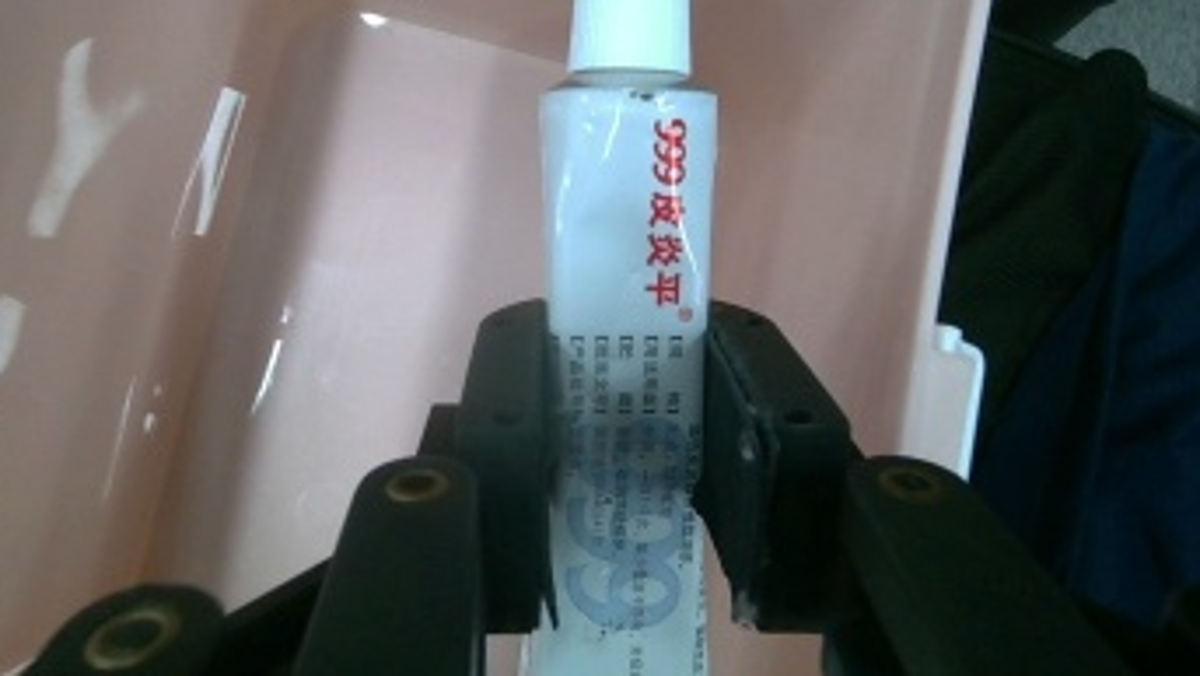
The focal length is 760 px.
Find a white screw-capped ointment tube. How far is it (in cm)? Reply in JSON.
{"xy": [617, 663], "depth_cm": 9.8}
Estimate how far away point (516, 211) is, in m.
0.242
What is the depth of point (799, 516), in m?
0.077
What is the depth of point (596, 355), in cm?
9.7
